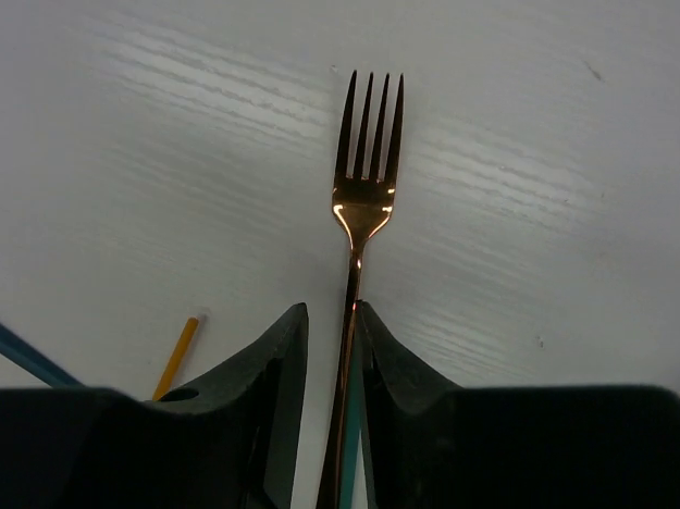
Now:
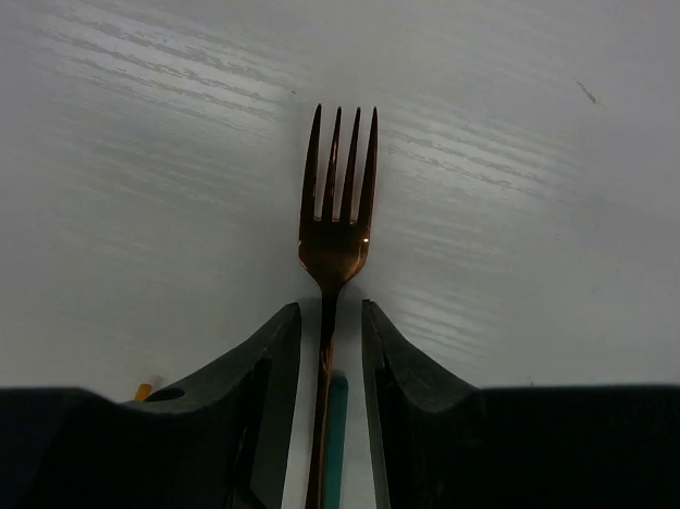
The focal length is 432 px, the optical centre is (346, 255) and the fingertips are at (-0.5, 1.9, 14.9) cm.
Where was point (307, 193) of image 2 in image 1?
[341, 153]
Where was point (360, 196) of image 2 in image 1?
[387, 154]
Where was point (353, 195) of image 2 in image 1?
[381, 154]
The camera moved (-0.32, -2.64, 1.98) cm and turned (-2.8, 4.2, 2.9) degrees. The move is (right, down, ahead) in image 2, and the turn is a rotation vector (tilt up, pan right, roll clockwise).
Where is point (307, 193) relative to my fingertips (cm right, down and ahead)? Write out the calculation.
In image 1: (341, 153)
Lens distortion: small
With the camera's turn undone = (341, 153) rotated by (2.8, -4.2, -2.9) degrees = (303, 131)
Shift in y = 131 - 193 = -62 px
Pixels from centre = 131 - 255 = -124 px
Depth = (focal length * move down - pixels from centre * move ahead) / shift = (432 * (-2.64) - (-124) * 1.98) / (-62) = (-1140.48 - (-245.52)) / (-62) = -894.96 / (-62) = 14.4 cm
Right of the camera = (x - centre x) * depth / focal length = (307 - 346) * 14.4 / 432 = -1.3 cm
Down from the camera = (y - centre y) * depth / focal length = (193 - 255) * 14.4 / 432 = -2.1 cm
Offset = (right, down, depth) - fingertips = (-1.3, -2.1, 14.4) - (-0.5, 1.9, 14.9) = (-0.8, -4.0, -0.5) cm
Between the fingers? no
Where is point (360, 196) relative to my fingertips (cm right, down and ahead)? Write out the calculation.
In image 1: (387, 154)
Lens distortion: small
With the camera's turn undone = (387, 154) rotated by (2.8, -4.2, -2.9) degrees = (350, 131)
Shift in y = 131 - 196 = -65 px
Pixels from centre = 131 - 255 = -124 px
Depth = (focal length * move down - pixels from centre * move ahead) / shift = (432 * (-2.64) - (-124) * 1.98) / (-65) = (-1140.48 - (-245.52)) / (-65) = -894.96 / (-65) = 13.8 cm
Right of the camera = (x - centre x) * depth / focal length = (360 - 346) * 13.8 / 432 = 0.4 cm
Down from the camera = (y - centre y) * depth / focal length = (196 - 255) * 13.8 / 432 = -1.9 cm
Offset = (right, down, depth) - fingertips = (0.4, -1.9, 13.8) - (-0.5, 1.9, 14.9) = (0.9, -3.8, -1.1) cm
Between the fingers? no
